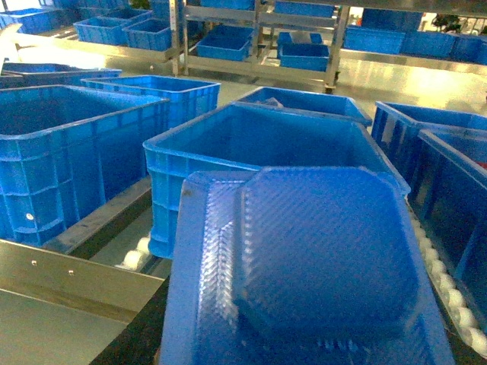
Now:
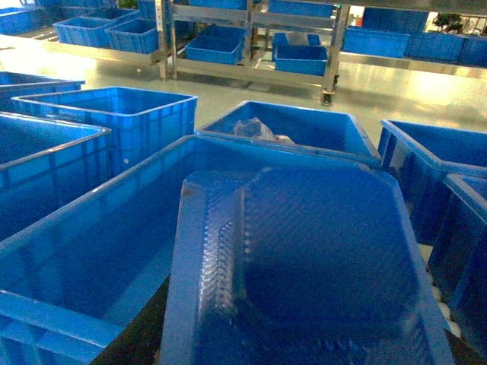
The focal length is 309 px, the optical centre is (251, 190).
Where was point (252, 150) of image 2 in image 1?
[275, 114]
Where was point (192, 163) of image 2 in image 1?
[229, 125]
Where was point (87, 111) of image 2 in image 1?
[142, 88]
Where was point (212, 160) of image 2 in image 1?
[244, 123]
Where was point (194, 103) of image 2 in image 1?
[217, 89]
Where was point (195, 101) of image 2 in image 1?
[218, 87]
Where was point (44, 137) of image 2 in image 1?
[116, 103]
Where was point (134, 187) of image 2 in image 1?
[202, 128]
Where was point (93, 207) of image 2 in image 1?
[185, 132]
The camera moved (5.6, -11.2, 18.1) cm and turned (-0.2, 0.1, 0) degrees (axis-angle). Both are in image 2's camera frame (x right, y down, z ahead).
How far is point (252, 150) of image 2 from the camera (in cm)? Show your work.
Same point in image 1: (275, 114)
Lens distortion: small
Corrected for the turn = (275, 114) rotated by (0.2, -0.1, 0) degrees = (274, 113)
Disparity in y = 113 - 150 = -37 px
Pixels from centre = 113 - 190 = -77 px
Depth = (focal length * move down - pixels from centre * move ahead) / disparity = (309 * (-11.2) - (-77) * 18.1) / (-37) = (-3460.8 - (-1393.7)) / (-37) = -2067.1 / (-37) = 55.9 cm
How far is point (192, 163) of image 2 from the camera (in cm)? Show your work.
Same point in image 1: (229, 125)
Lens distortion: small
Corrected for the turn = (229, 125) rotated by (0.2, -0.1, 0) degrees = (228, 124)
Disparity in y = 124 - 163 = -39 px
Pixels from centre = 124 - 190 = -66 px
Depth = (focal length * move down - pixels from centre * move ahead) / disparity = (309 * (-11.2) - (-66) * 18.1) / (-39) = (-3460.8 - (-1194.6)) / (-39) = -2266.2 / (-39) = 58.1 cm
